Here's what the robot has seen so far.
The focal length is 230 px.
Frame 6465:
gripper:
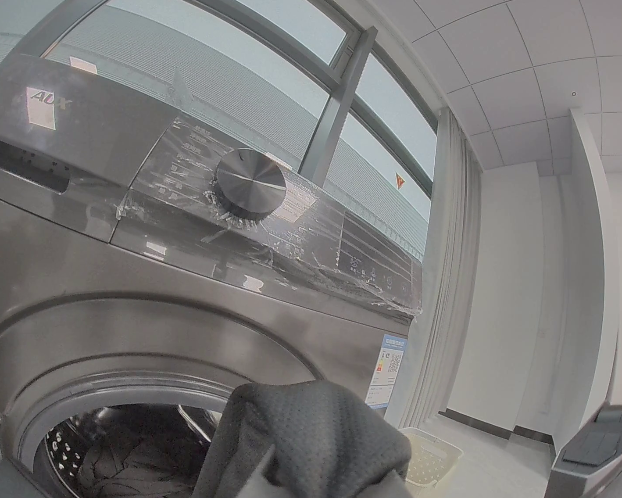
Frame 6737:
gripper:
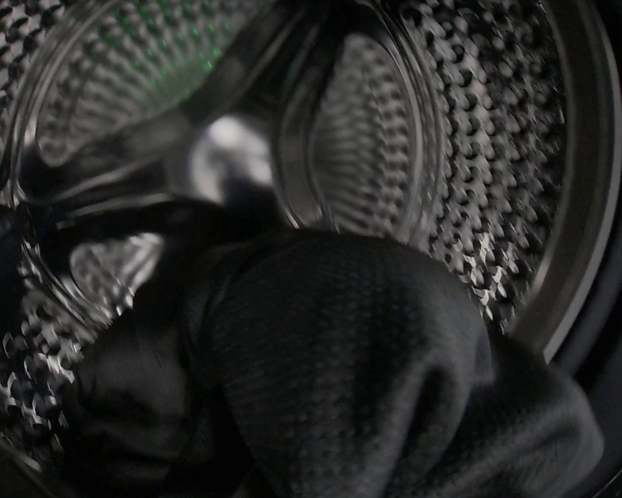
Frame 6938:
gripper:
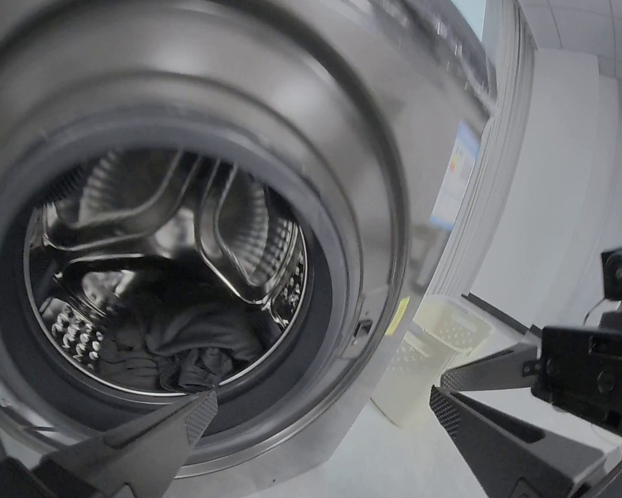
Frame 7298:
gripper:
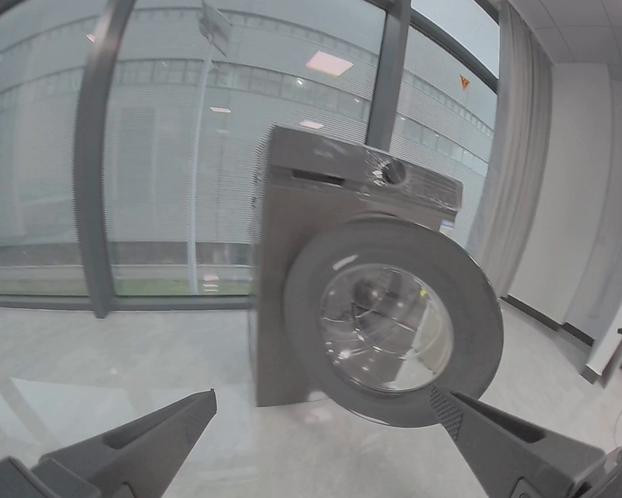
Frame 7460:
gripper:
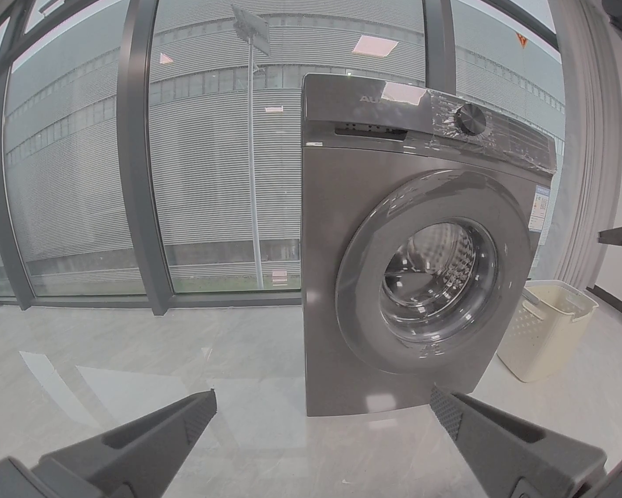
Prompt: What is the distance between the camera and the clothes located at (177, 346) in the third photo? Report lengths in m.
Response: 0.26

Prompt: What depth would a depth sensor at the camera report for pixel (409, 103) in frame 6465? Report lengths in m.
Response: 1.74

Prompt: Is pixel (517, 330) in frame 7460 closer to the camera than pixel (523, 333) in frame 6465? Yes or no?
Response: Yes.

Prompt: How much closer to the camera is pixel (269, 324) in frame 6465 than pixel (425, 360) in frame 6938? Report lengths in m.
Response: 0.31

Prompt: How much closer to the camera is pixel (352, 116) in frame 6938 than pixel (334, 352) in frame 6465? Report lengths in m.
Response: 0.08

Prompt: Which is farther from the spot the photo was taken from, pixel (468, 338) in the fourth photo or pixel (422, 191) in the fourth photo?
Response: pixel (422, 191) in the fourth photo

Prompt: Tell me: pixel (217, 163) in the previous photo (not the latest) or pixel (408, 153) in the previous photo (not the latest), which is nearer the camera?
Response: pixel (217, 163) in the previous photo (not the latest)

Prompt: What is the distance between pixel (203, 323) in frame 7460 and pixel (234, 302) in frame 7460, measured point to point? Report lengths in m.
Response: 0.20

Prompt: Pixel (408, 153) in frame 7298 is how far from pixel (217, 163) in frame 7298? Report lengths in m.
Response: 1.10

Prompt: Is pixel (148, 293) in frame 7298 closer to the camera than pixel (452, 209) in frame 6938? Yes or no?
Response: No.

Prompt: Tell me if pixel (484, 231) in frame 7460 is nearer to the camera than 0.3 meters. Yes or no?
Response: No.

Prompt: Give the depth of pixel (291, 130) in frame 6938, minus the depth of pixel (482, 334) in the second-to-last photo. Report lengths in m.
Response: -0.17

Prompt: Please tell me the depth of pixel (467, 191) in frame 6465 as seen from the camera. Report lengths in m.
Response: 1.96

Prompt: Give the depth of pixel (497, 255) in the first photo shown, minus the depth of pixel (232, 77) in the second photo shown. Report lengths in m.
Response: 1.78

